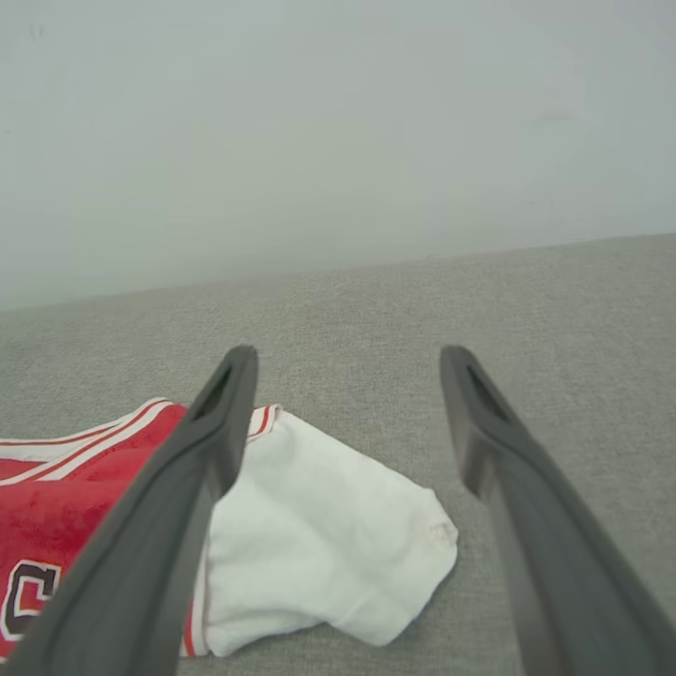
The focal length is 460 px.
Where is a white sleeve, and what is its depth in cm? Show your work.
Position in the image: (330, 533)
Opposite edges: (280, 633), (375, 460)
Span in the image = sqrt((375 - 280)^2 + (633 - 460)^2) = 197 px
Physical span: about 8.7 cm
Depth = focal length * physical span / span in the image = 460 * 8.7 / 197 = 20.3 cm
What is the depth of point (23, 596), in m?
0.19
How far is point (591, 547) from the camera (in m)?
0.06
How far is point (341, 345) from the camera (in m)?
0.33
